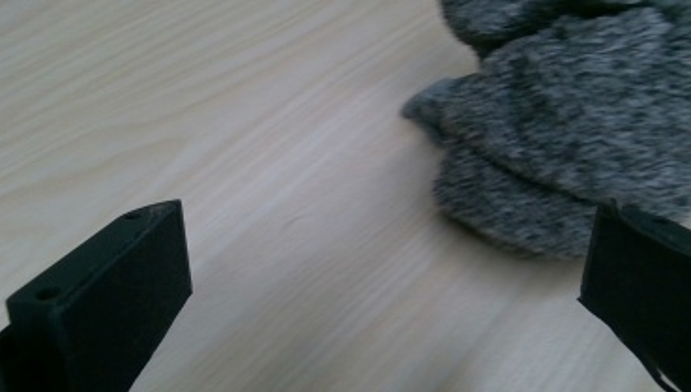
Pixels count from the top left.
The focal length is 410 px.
Q: Distance of the sock near (579, 111) from the lens?
(1) 8.2 centimetres
(2) 11.9 centimetres
(3) 17.1 centimetres
(4) 5.7 centimetres
A: 2
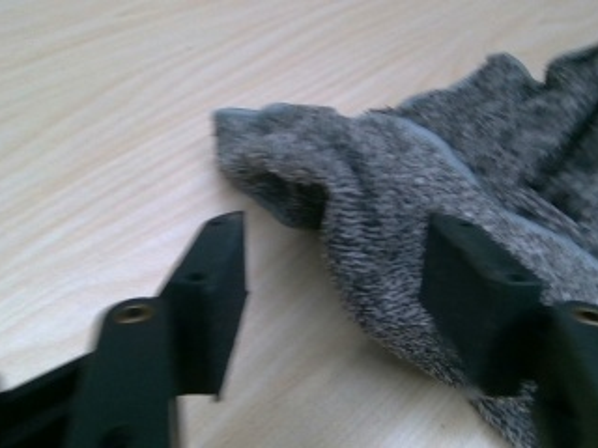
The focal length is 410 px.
Q: Distance of the spot at (180, 243) from the lens?
(1) 31.2 centimetres
(2) 53.3 centimetres
(3) 18.2 centimetres
A: 3
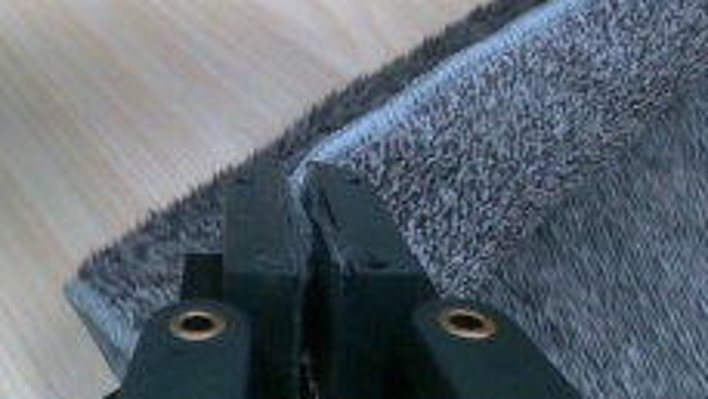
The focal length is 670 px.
Q: Distance of the spot at (335, 63) from the lens?
(1) 36.0 centimetres
(2) 50.6 centimetres
(3) 25.5 centimetres
(4) 71.3 centimetres
A: 3
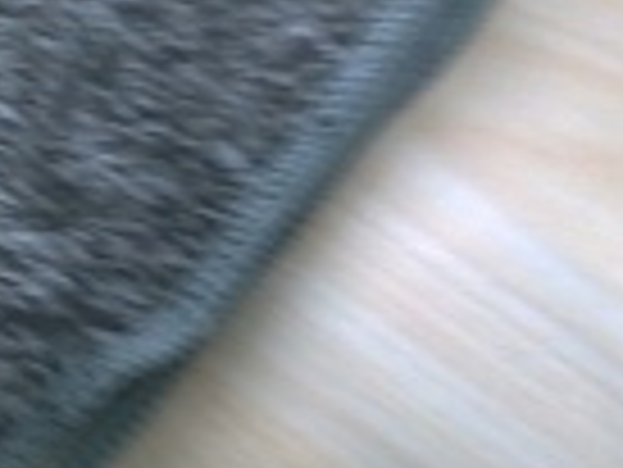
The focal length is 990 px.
Q: Distance of the spot at (597, 447) from the lens?
(1) 7.1 centimetres
(2) 25.2 centimetres
(3) 47.5 centimetres
(4) 13.4 centimetres
A: 4
